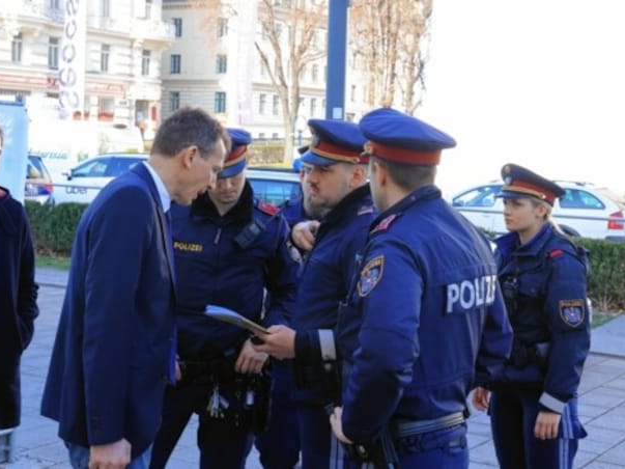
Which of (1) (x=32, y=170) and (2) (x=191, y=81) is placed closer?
(1) (x=32, y=170)

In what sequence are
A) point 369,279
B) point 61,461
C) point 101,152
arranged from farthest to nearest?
point 101,152, point 61,461, point 369,279

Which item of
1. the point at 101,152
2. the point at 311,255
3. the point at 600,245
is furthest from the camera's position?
the point at 101,152

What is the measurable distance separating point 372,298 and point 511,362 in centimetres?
170

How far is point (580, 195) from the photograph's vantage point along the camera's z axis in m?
20.0

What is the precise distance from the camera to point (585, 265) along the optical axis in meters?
4.91

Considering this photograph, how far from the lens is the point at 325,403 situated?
4286 millimetres

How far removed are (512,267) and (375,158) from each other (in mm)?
1553

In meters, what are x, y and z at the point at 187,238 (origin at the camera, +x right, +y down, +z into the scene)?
(-0.59, 0.02, 5.00)

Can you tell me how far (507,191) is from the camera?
5.16m

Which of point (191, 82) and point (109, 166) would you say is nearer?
point (109, 166)

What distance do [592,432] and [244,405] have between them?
12.3 ft

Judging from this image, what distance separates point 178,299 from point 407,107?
112 ft

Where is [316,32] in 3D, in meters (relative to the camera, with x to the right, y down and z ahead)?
(0.21, -10.37, 54.41)

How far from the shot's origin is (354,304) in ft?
11.9

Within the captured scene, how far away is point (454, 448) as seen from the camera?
3678mm

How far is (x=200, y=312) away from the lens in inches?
195

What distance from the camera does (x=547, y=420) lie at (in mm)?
4743

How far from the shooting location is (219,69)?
7595 centimetres

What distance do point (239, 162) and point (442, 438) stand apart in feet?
6.66

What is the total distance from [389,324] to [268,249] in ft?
6.16

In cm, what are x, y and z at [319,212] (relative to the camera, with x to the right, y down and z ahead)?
(3, -10, 459)

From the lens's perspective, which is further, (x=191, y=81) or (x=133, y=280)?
(x=191, y=81)
